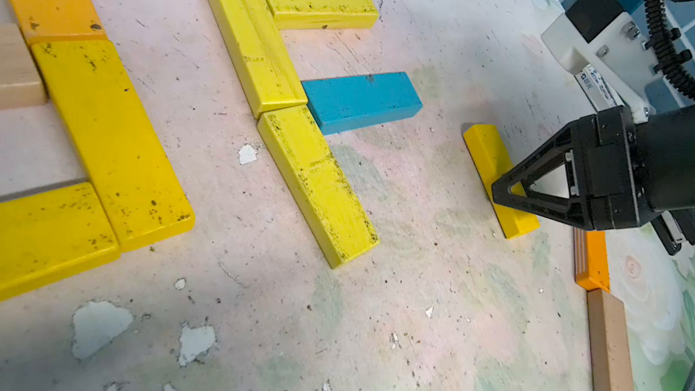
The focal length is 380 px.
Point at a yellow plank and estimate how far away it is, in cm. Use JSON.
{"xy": [91, 90], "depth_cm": 16.7}
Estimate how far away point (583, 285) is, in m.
0.33
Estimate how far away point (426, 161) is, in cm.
28.5
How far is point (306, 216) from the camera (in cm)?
21.3
